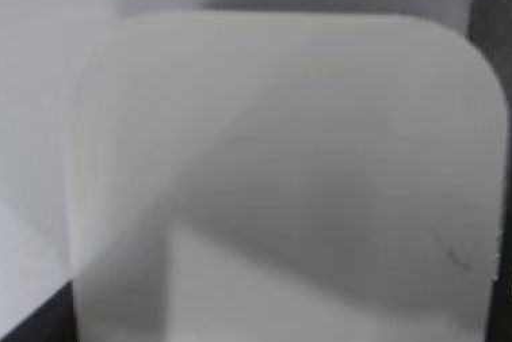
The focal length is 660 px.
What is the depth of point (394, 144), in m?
0.091
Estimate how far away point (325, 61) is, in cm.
8.9
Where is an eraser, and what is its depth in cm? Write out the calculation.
Position in the image: (286, 185)
Endpoints: (75, 267), (496, 267)
Apparent size = 496 - 75 = 421 px
Real size: about 6.0 cm
Depth = focal length * real size / apparent size = 660 * 6.0 / 421 = 9.4 cm
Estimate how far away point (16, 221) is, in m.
0.142
